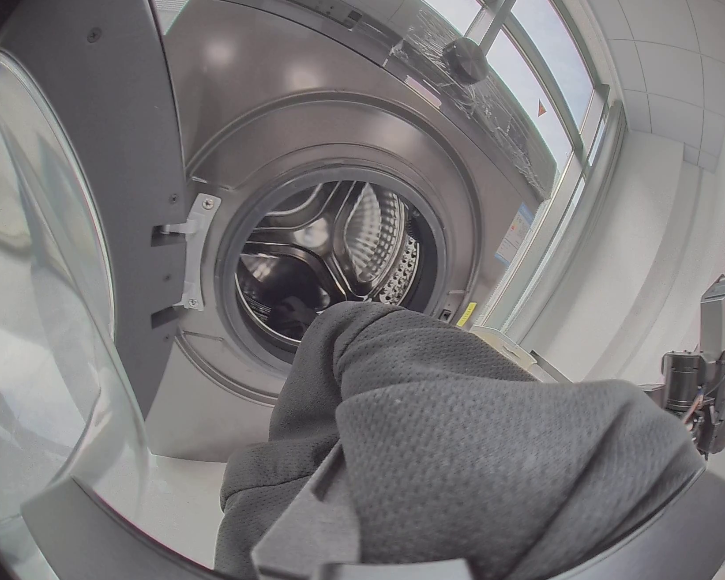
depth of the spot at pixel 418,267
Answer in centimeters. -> 38.8 centimeters
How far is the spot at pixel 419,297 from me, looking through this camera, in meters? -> 0.385 meters
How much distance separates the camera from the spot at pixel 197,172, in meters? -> 0.180 meters
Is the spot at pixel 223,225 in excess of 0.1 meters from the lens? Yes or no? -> yes
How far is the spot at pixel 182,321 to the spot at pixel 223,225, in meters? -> 0.133 meters
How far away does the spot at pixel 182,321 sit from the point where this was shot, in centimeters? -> 24.2 centimeters
